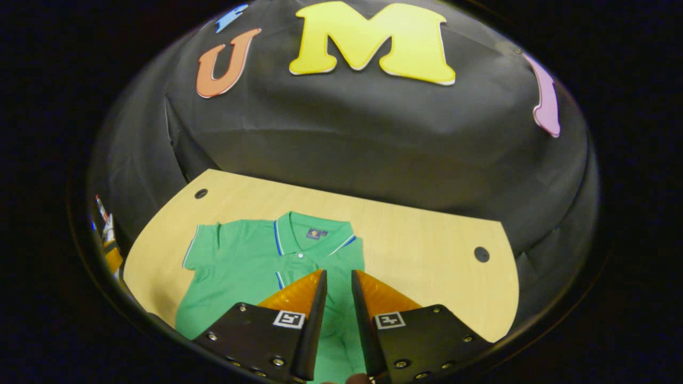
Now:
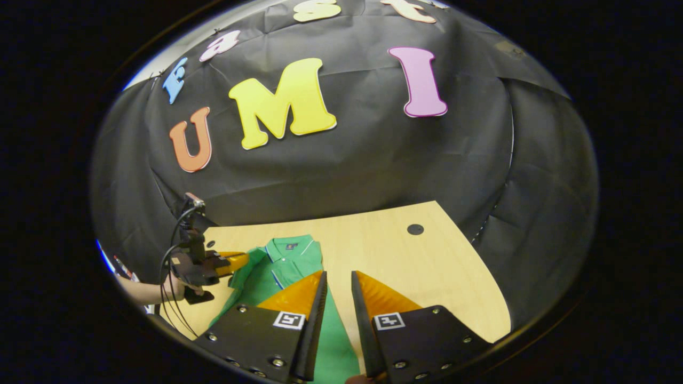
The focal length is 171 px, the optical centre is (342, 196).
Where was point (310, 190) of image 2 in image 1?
[372, 156]
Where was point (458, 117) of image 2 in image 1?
[557, 146]
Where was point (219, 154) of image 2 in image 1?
[250, 78]
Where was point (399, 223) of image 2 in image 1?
[467, 240]
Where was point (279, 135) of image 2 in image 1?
[357, 65]
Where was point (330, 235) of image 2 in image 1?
[377, 231]
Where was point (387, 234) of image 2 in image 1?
[451, 251]
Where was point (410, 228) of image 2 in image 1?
[476, 251]
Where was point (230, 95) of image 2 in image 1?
[299, 13]
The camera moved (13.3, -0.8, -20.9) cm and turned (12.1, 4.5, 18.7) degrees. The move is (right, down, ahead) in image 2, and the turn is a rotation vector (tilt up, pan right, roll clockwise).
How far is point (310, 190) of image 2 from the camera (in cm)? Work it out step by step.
In image 1: (372, 156)
Lens distortion: too large to triangulate
Depth by eye ≈ 61.5 cm
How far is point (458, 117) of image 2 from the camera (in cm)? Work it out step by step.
In image 1: (557, 146)
Lens distortion: too large to triangulate
Depth by eye ≈ 42.9 cm
